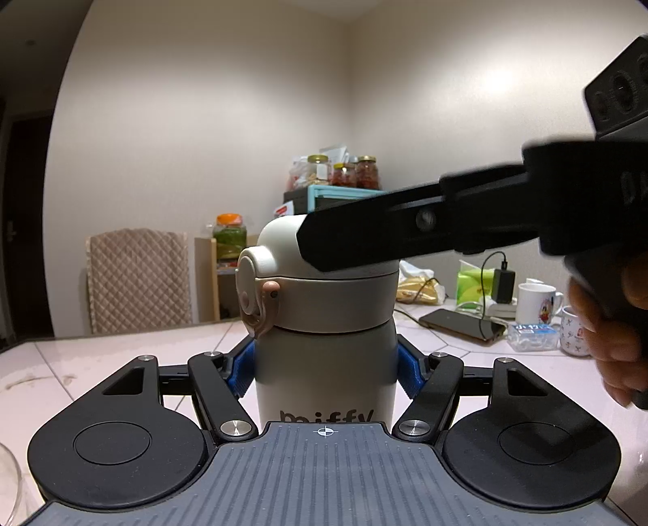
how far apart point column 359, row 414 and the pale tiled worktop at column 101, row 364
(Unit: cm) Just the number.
47.4
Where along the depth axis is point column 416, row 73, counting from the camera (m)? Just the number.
1.194
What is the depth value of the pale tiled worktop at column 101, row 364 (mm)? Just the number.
373
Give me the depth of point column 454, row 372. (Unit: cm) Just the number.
8.4
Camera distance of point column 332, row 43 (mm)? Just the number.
1429
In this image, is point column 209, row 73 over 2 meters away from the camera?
No
